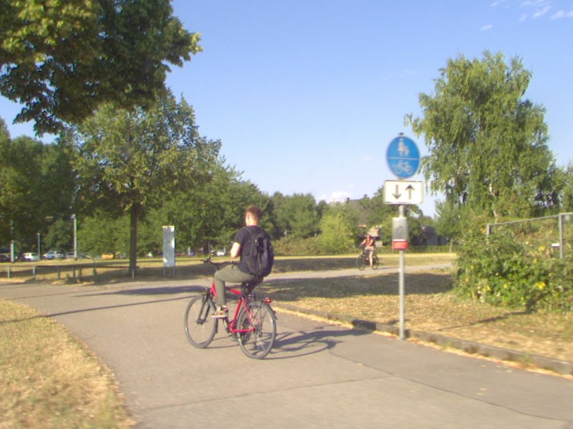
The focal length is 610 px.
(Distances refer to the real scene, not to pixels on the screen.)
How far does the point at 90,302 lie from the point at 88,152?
10.4 metres

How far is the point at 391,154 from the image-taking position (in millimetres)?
8883

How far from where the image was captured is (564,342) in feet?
28.6

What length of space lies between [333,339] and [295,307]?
10.2ft

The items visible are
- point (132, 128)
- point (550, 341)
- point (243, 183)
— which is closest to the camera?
point (550, 341)

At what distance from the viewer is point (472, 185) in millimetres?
33818

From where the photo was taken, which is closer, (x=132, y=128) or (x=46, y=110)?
(x=46, y=110)

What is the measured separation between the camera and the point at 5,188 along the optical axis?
99.1ft

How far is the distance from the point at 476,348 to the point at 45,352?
5.85 m

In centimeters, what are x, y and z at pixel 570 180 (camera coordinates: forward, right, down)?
(3420, 1545, -176)

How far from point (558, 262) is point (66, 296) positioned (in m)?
12.7

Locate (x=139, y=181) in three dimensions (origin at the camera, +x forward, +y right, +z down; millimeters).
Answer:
(22021, -5314, -1134)

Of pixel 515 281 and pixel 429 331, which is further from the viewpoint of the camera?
pixel 515 281

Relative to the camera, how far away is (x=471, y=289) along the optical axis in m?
15.0

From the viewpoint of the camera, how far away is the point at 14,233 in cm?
3101

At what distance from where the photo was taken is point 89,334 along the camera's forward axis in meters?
10.1

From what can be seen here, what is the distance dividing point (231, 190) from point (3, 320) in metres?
43.4

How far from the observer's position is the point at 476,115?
3329 centimetres

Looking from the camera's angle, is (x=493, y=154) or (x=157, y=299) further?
(x=493, y=154)

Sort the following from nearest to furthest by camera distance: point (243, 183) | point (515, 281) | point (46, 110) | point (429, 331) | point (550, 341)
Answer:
point (550, 341) → point (429, 331) → point (46, 110) → point (515, 281) → point (243, 183)

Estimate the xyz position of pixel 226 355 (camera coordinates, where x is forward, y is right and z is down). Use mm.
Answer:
(7859, -789, 1770)

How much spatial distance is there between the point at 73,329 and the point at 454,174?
27.1 metres

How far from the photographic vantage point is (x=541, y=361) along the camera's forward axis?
6745 millimetres
